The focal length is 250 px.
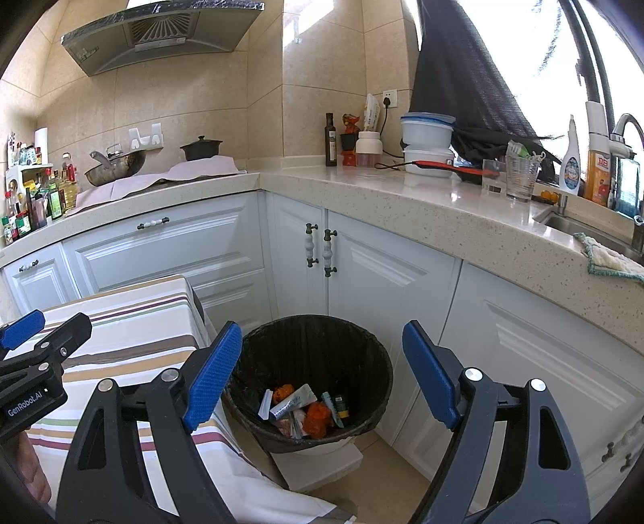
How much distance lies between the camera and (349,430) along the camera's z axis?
0.27m

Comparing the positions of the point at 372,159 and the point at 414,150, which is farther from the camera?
the point at 372,159

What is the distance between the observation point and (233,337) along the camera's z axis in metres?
0.11

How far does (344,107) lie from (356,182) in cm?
74.5

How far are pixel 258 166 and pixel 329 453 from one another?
1210mm

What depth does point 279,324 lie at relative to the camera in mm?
470

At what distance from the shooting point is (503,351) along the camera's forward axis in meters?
0.27

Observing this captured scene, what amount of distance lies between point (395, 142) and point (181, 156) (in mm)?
1073

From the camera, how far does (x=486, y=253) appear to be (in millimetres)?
247

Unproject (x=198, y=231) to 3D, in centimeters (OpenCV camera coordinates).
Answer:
(-43.5, -9.8, 78.7)

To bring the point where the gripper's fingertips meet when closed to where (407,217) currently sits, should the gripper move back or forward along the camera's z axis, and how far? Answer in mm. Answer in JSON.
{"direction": "forward", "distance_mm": 212}

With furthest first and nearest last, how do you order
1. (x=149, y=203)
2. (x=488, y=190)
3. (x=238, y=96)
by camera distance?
(x=238, y=96) → (x=149, y=203) → (x=488, y=190)

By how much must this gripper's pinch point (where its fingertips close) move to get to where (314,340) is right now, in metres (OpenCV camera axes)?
(-0.019, 0.126, 0.353)

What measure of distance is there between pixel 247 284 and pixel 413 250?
0.75 m

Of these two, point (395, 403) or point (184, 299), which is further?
point (395, 403)

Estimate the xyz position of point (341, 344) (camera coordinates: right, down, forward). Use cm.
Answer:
(3.6, 16.5, 46.7)

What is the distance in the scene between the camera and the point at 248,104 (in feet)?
3.73

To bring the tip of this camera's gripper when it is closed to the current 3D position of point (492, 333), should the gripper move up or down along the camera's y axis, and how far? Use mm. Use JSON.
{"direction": "down", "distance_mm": 68}

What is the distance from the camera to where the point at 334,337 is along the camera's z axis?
18.60 inches

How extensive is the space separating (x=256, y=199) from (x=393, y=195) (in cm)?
63.0

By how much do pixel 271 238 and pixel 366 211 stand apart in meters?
0.58

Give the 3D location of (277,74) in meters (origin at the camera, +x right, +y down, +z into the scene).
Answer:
(-0.192, -0.772, 0.812)

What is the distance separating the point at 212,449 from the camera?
0.17 m

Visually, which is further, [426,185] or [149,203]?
[149,203]

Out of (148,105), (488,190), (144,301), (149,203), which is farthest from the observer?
(148,105)

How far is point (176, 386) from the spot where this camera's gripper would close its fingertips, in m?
0.08

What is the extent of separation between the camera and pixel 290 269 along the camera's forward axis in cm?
83.8
